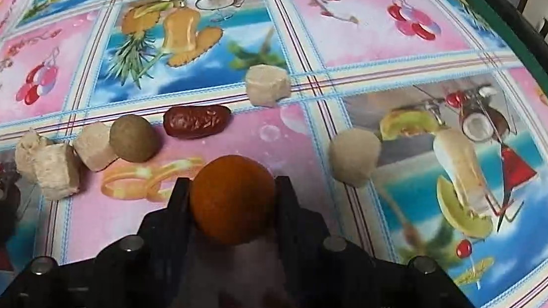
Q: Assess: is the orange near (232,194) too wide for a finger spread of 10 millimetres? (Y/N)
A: Y
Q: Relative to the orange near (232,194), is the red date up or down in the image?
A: up
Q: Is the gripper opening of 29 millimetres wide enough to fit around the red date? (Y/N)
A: Y
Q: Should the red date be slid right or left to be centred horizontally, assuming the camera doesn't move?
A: right
